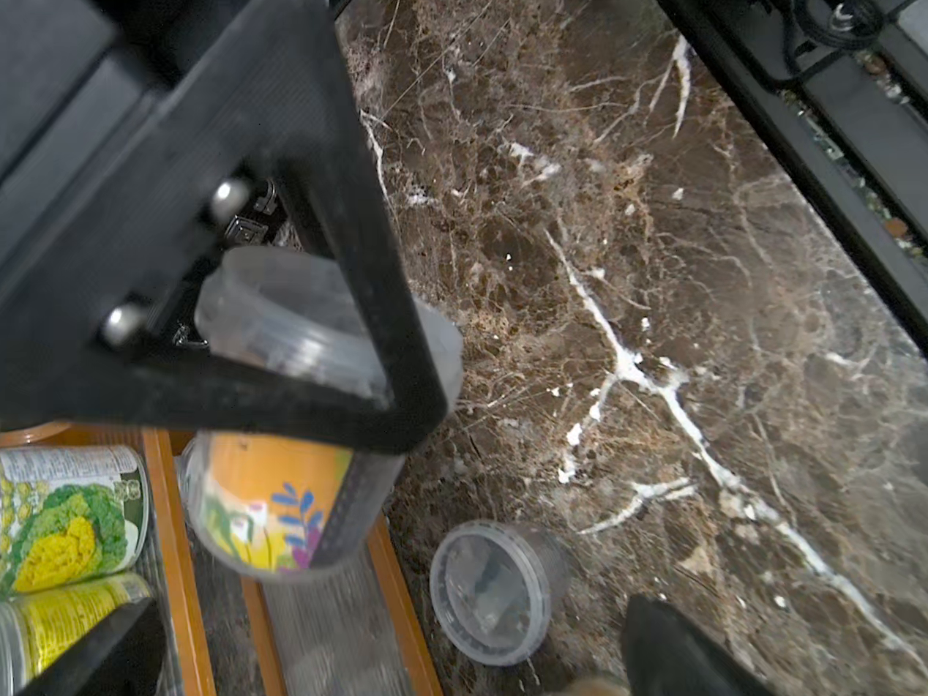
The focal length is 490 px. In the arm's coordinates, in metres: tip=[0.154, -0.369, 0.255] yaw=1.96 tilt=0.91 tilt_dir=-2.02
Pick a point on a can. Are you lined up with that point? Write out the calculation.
Can: pixel (50, 529)
Spot straight below the gripper: (672, 493)
Gap right in the picture ≈ -0.278 m
Gap up in the picture ≈ -0.018 m
Picture right, in the arm's axes = (cos(yaw), sin(yaw)) = (cos(1.96), sin(1.96)) = (-0.379, 0.925)
Picture up, in the arm's axes = (-sin(yaw), cos(yaw)) = (-0.925, -0.379)
Move = gap right × picture right + gap up × picture up = -0.278 × (-0.379, 0.925) + (-0.018) × (-0.925, -0.379) = (0.122, -0.250) m
New position = tip + move = (0.154, -0.369) + (0.122, -0.250) = (0.276, -0.619) m
Distance to move = √(0.122² + (-0.250)²) = 0.278 m
Lined up (within 0.02 m)? 0.278 ≥ 0.02, so no
